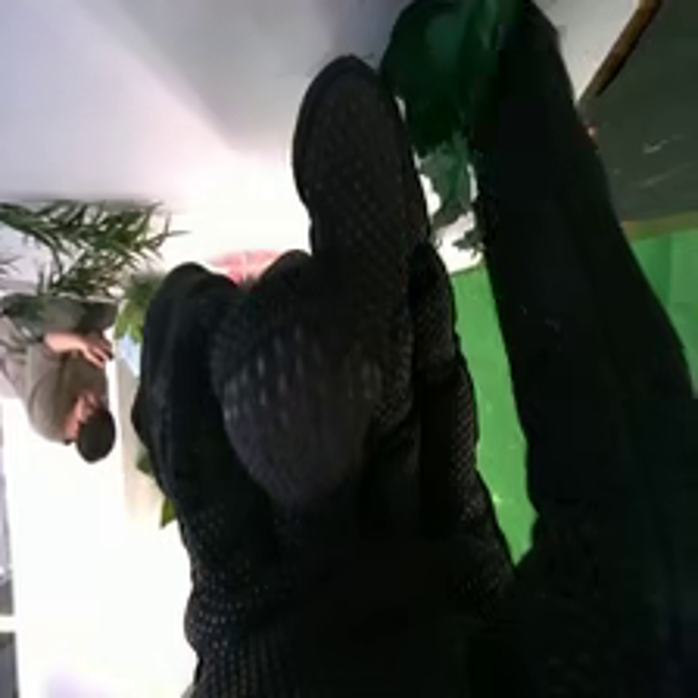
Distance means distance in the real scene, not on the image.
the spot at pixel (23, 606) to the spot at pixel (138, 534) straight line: 94 cm
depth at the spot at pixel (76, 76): 9 cm
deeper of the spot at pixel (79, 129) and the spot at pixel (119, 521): the spot at pixel (119, 521)
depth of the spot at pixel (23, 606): 255 cm
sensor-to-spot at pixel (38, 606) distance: 254 cm
